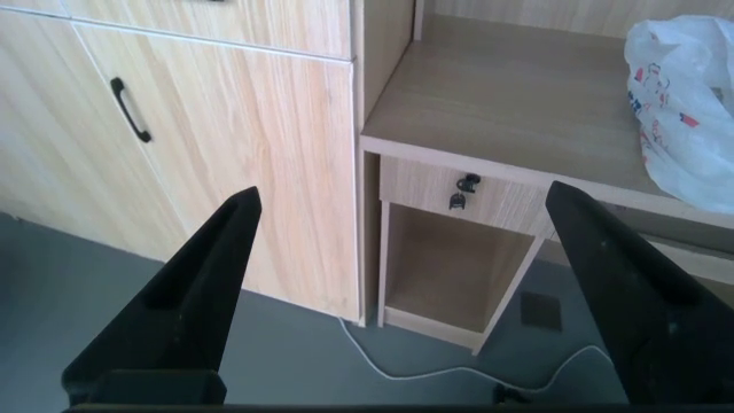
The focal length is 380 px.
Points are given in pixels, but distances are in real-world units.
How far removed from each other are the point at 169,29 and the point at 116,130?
323 mm

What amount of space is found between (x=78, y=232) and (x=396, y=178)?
1.19 metres

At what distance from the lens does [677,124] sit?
46.3cm

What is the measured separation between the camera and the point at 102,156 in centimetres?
82.4

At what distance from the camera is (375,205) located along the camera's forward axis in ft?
2.52

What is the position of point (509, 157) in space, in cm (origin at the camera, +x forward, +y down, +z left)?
(52.9, -8.2, -20.3)

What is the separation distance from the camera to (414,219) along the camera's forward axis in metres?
1.20

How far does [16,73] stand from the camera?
2.299 ft

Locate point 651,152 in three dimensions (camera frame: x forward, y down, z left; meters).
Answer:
(0.505, -0.087, -0.389)

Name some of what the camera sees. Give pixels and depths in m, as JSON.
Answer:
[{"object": "bag", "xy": [682, 93], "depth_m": 0.453}]

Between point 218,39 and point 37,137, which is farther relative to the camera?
point 37,137

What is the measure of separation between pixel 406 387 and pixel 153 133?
875 millimetres

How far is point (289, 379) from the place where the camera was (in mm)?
1041

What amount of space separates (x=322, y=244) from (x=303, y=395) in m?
0.48

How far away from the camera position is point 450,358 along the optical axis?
1071mm

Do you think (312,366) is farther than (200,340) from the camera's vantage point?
Yes

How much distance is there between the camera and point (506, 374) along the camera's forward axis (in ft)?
3.42

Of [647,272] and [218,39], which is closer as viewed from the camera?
[647,272]
